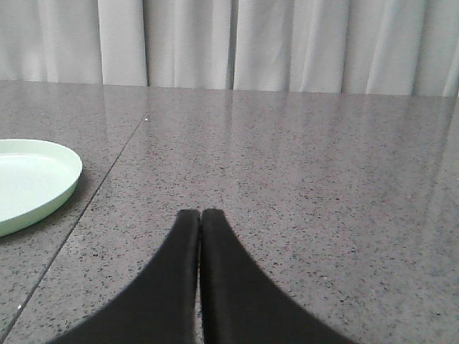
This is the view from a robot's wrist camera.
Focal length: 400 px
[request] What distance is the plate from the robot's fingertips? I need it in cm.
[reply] 34.0
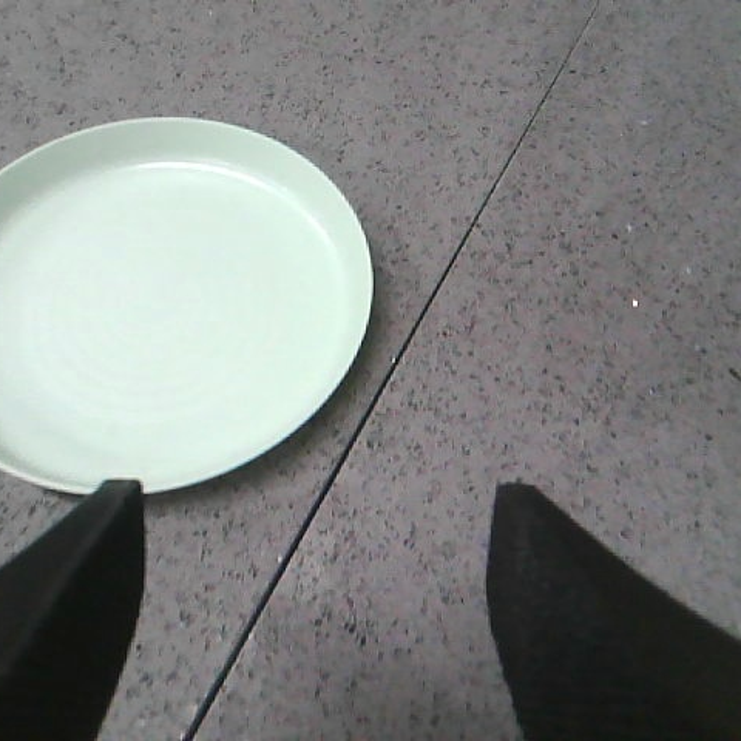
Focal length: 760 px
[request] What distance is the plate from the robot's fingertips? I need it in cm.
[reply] 22.2
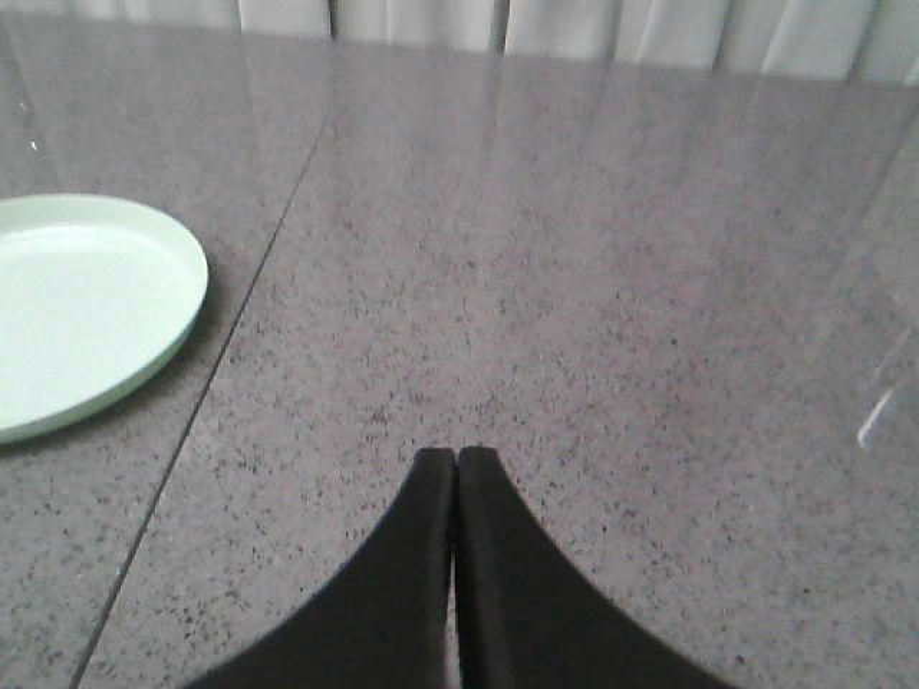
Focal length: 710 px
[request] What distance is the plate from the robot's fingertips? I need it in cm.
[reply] 34.2
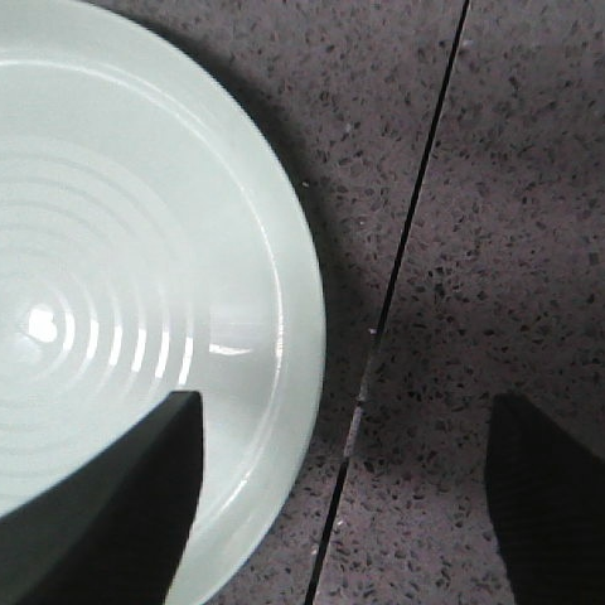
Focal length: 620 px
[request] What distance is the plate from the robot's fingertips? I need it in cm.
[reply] 9.4
